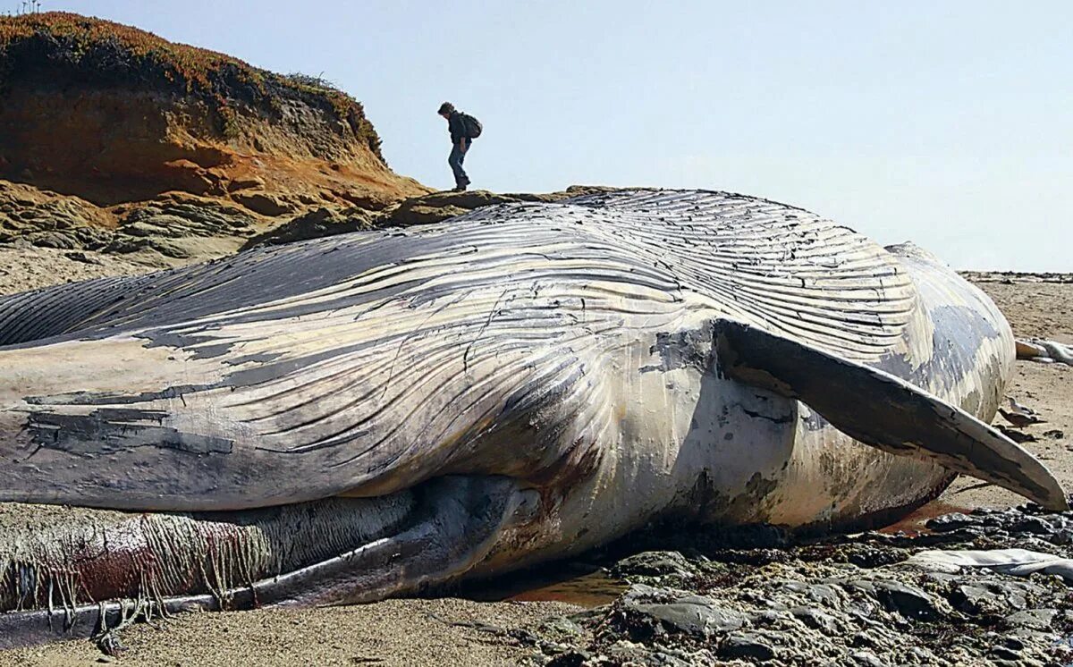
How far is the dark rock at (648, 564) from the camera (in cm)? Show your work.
Endpoints: (611, 568), (696, 569)
Actual size: about 31.8 cm
Size in pixels = sqrt((696 - 611)^2 + (569 - 568)^2) = 85 px
Focal length: about 1220 px
Depth = focal length * actual size / size in pixels = 1220 * 31.8 / 85 = 456.4 cm
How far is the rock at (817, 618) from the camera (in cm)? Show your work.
Endpoints: (794, 607), (837, 631)
Actual size: about 15.0 cm
Size in pixels = sqrt((837 - 794)^2 + (631 - 607)^2) = 49 px
Depth = focal length * actual size / size in pixels = 1220 * 15.0 / 49 = 373.5 cm
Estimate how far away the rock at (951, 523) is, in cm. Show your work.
Endpoints: (923, 528), (987, 521)
Actual size: about 31.4 cm
Size in pixels = sqrt((987 - 923)^2 + (528 - 521)^2) = 64 px
Depth = focal length * actual size / size in pixels = 1220 * 31.4 / 64 = 598.6 cm
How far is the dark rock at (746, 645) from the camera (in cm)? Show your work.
Endpoints: (717, 649), (775, 653)
Actual size: about 16.2 cm
Size in pixels = sqrt((775 - 717)^2 + (653 - 649)^2) = 58 px
Depth = focal length * actual size / size in pixels = 1220 * 16.2 / 58 = 340.8 cm
